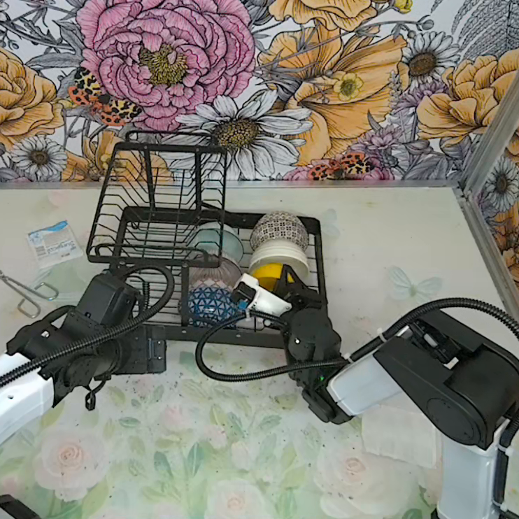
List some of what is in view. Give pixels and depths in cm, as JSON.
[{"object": "metal wire tongs", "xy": [43, 289], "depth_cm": 105.8}, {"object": "small blue white packet", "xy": [52, 244], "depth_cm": 112.0}]
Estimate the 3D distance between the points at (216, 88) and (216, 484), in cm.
73.3
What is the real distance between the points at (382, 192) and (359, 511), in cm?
71.3
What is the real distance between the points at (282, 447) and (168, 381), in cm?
21.9
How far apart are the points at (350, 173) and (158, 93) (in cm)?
50.3
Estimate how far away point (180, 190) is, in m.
0.962
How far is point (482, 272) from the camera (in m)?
1.098
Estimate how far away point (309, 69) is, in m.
1.053
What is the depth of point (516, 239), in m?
1.119
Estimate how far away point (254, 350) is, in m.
0.966
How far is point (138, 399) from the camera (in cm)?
90.9
